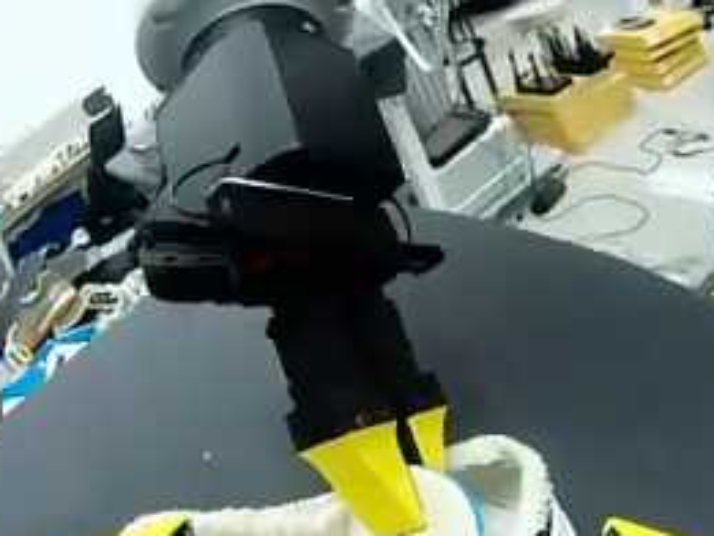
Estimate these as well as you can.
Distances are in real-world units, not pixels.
How far is the spot at pixel column 239, row 97 to the spot at pixel column 110, row 310?
Answer:
I'd say 1119mm.
Could you estimate how far the spot at pixel column 233, row 321 is from the camera?
Answer:
Estimated at 467mm.
What distance is the spot at pixel column 305, row 392 from the camera at?
Answer:
Close to 175mm.
The spot at pixel column 600, row 83 — depth?
Answer:
2094mm, roughly.
How far apart are the spot at pixel column 600, row 83 and the spot at pixel column 649, row 441 in real space, point to point?
Answer:
Close to 2222mm.
From the camera, how far is the spot at pixel column 649, row 441?
Answer:
Its depth is about 209mm.
